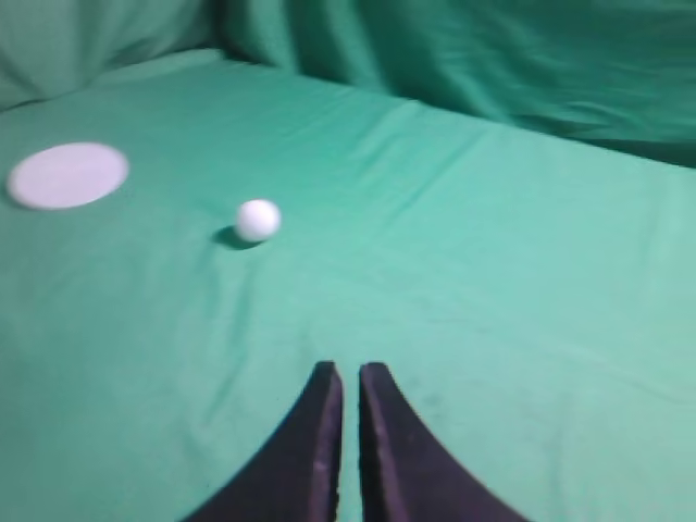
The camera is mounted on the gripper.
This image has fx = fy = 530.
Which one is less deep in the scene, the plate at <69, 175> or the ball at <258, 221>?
the ball
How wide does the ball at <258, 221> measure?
4.3 cm
